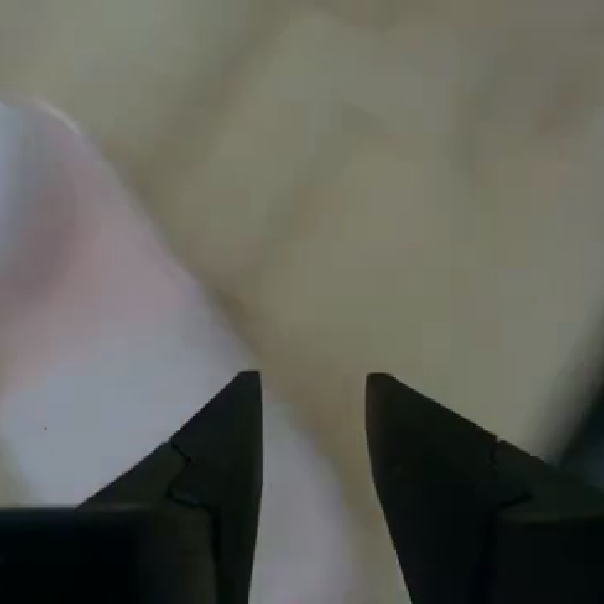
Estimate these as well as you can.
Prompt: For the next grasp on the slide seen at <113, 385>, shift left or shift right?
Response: left

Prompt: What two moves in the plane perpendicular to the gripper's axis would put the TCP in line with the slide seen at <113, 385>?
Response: 0.078 metres to the left; 0.060 metres down

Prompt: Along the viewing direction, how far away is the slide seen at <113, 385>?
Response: 0.242 metres

